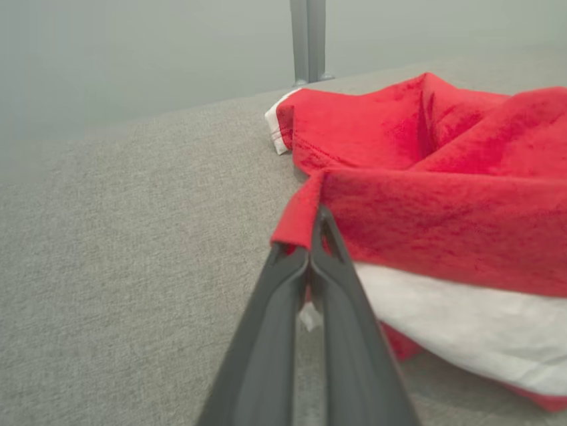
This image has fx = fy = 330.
What distance is pixel <277, 45> from the camera at?
60 cm.
depth of pixel <532, 334>
11 cm.
farther from camera: pixel <175, 69> or pixel <103, 384>?
Pixel <175, 69>.
camera to pixel <289, 5> distance pls
56 cm.
